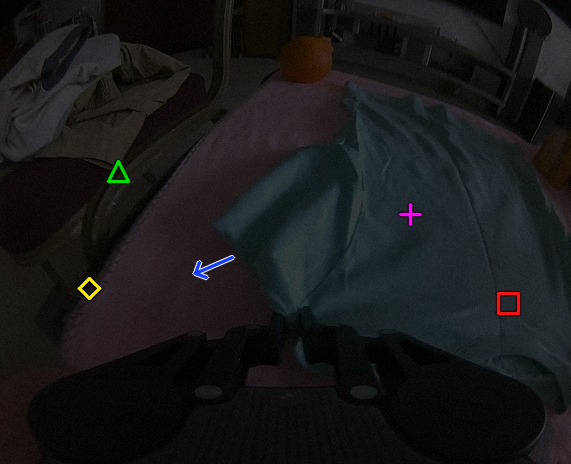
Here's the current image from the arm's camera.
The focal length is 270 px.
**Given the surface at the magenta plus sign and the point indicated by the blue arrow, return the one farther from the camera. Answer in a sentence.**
That would be the surface at the magenta plus sign.

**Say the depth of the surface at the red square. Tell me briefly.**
About 0.168 m.

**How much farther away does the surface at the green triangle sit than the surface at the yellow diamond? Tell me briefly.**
Roughly 0.050 m farther from the camera.

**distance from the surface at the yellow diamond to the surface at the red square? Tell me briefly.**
Approximately 0.350 m.

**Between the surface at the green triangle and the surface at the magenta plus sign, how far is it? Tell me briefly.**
Best guess: 0.283 m.

